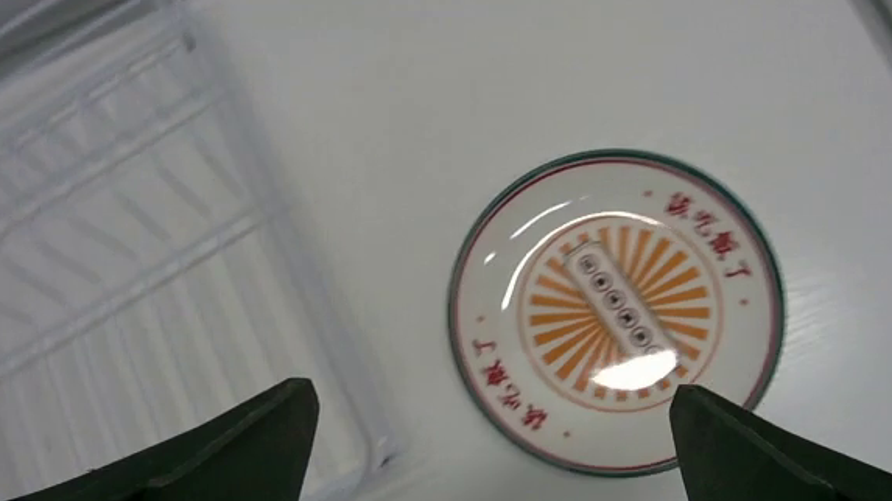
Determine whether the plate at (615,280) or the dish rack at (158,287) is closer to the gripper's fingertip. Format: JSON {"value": "plate"}
